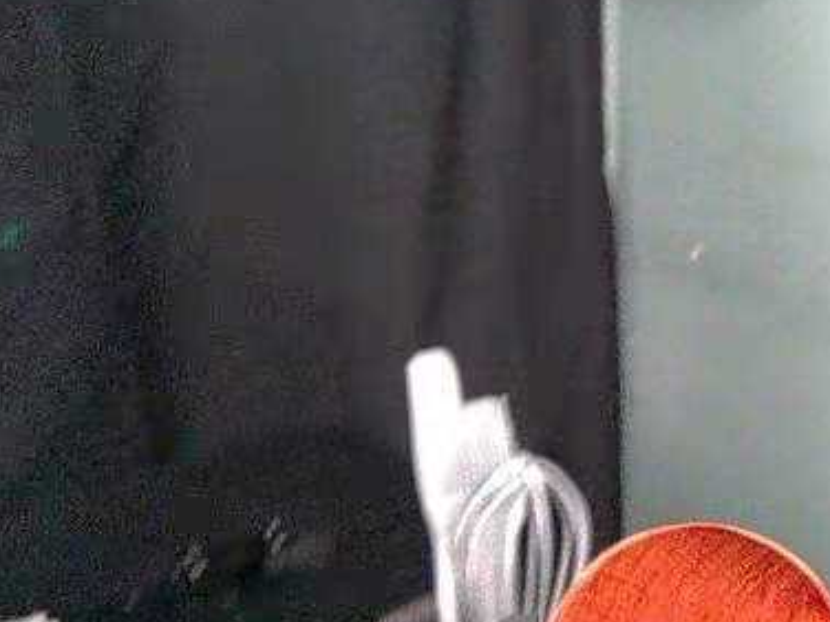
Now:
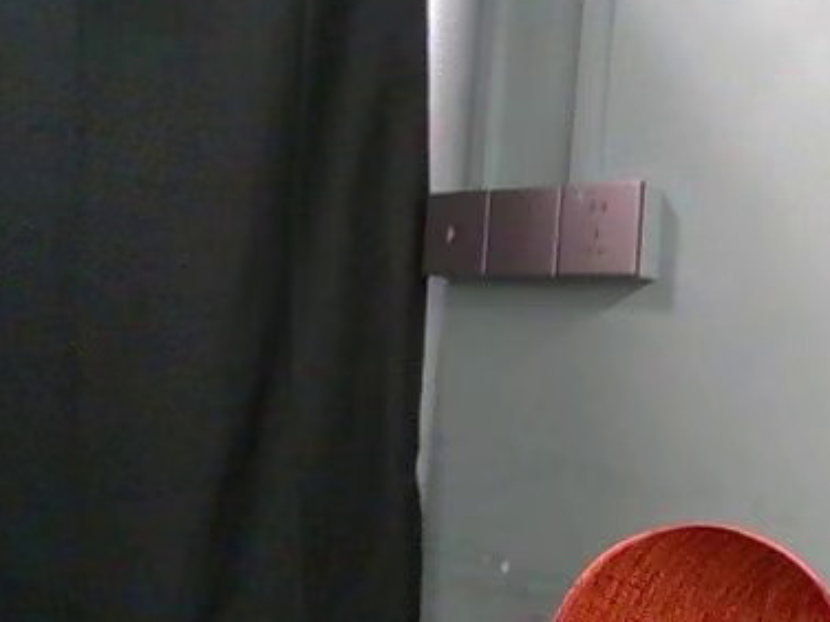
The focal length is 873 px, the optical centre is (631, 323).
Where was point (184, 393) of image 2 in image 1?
[385, 98]
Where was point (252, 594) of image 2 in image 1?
[470, 282]
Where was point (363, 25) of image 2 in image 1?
out of view
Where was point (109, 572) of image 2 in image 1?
[348, 264]
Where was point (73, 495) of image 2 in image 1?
[307, 197]
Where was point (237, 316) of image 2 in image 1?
[421, 18]
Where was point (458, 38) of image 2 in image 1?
out of view
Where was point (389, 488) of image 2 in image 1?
[581, 182]
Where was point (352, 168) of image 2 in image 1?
out of view
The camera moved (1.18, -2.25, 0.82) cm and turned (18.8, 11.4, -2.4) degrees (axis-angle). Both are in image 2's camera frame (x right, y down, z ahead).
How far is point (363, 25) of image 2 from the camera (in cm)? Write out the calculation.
Same point in image 1: out of view, so can't triangulate
Depth by eye ≈ 88.1 cm
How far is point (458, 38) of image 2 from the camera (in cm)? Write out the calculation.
Same point in image 1: out of view, so can't triangulate
Depth by eye ≈ 92.2 cm
